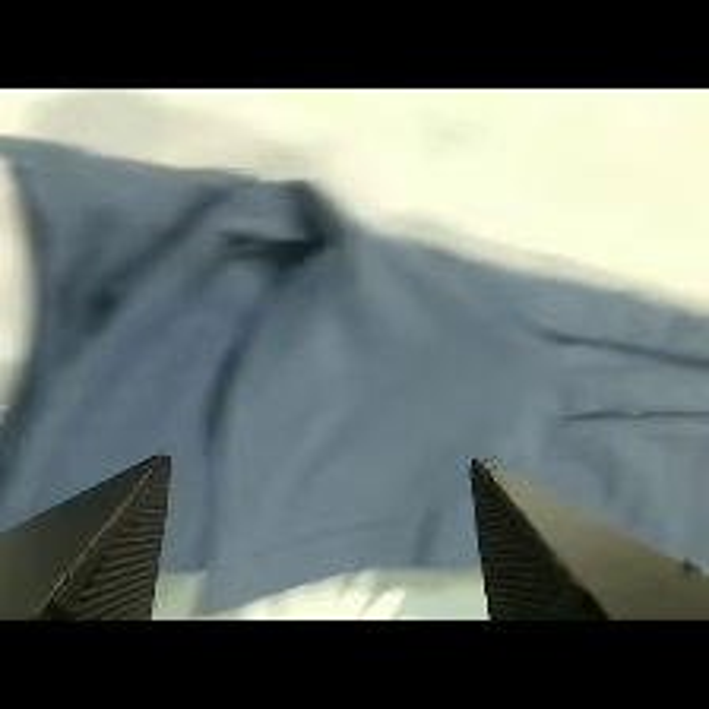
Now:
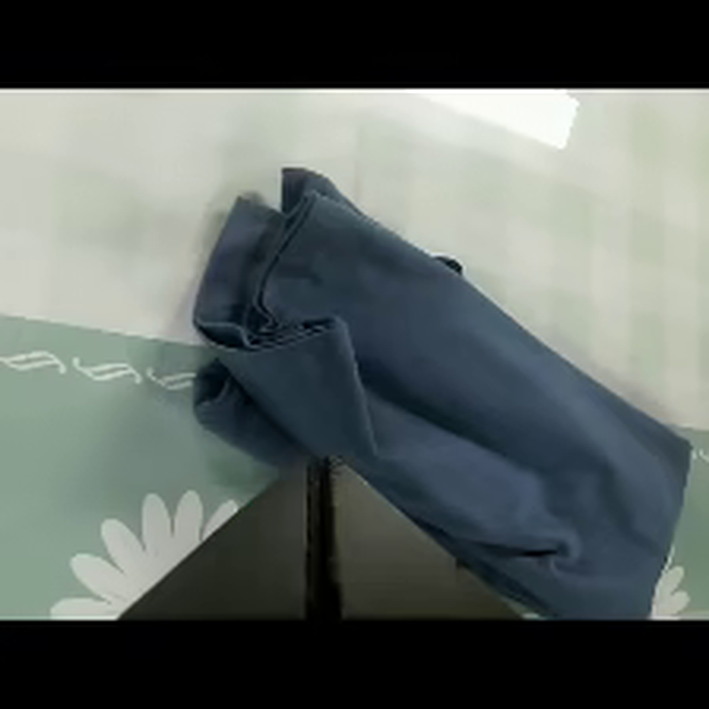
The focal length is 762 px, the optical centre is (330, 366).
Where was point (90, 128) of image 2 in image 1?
[270, 161]
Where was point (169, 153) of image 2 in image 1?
[350, 187]
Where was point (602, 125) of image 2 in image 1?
out of view
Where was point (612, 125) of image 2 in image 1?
out of view
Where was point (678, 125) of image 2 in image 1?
out of view
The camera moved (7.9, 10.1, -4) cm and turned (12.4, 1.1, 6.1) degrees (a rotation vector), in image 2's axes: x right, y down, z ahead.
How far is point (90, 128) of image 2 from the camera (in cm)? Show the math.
In image 1: (270, 161)
Lens distortion: small
Corrected for the turn = (270, 161) rotated by (-12.4, -1.1, -6.1) degrees = (245, 338)
Disparity in y = 338 - 128 = 210 px
Pixels from centre = 338 - 366 = -28 px
Depth = (focal length * move down - pixels from centre * move ahead) / disparity = (762 * 10.1 - (-28) * (-4)) / 210 = (7696.2 - 112) / 210 = 7584.2 / 210 = 36.1 cm
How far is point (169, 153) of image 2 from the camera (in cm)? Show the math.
In image 1: (350, 187)
Lens distortion: small
Corrected for the turn = (350, 187) rotated by (-12.4, -1.1, -6.1) degrees = (325, 355)
Disparity in y = 355 - 153 = 202 px
Pixels from centre = 355 - 366 = -11 px
Depth = (focal length * move down - pixels from centre * move ahead) / disparity = (762 * 10.1 - (-11) * (-4)) / 202 = (7696.2 - 44) / 202 = 7652.2 / 202 = 37.9 cm
